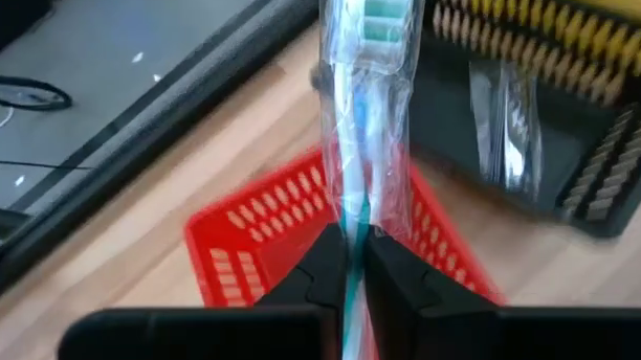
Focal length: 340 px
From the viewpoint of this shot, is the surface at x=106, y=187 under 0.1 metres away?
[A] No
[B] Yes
[A]
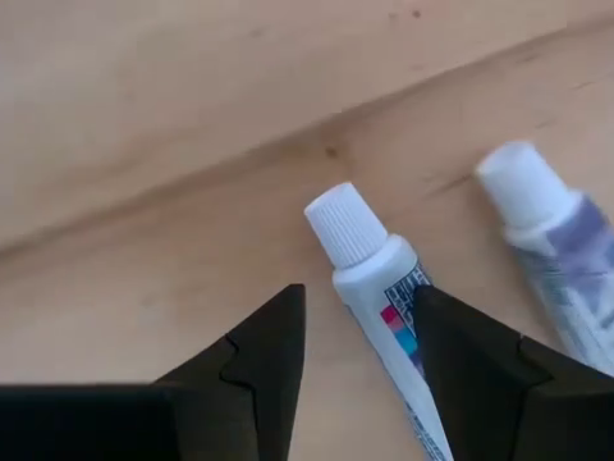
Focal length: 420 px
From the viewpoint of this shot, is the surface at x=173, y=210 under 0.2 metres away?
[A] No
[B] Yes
[B]
